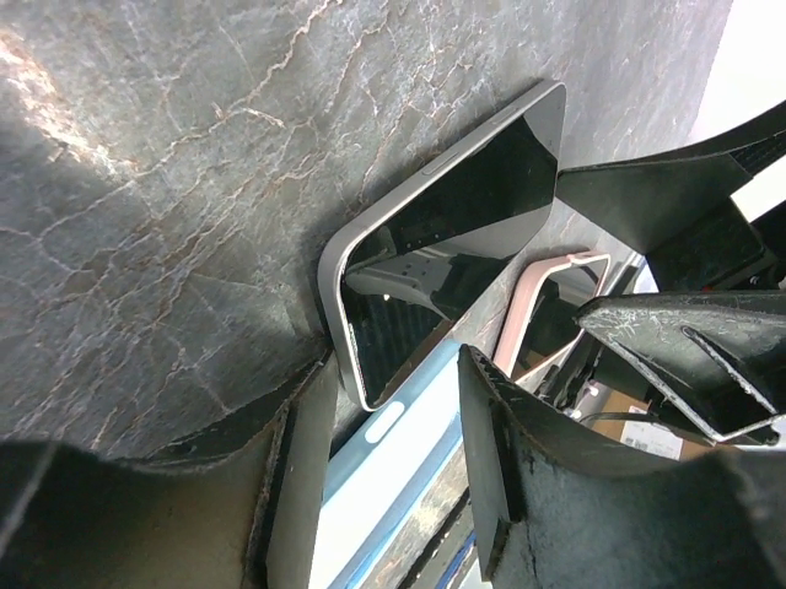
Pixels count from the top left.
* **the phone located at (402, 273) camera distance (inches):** 5.9
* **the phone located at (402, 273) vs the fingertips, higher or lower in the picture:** higher
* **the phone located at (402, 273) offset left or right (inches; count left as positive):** -0.1
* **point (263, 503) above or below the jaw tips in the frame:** below
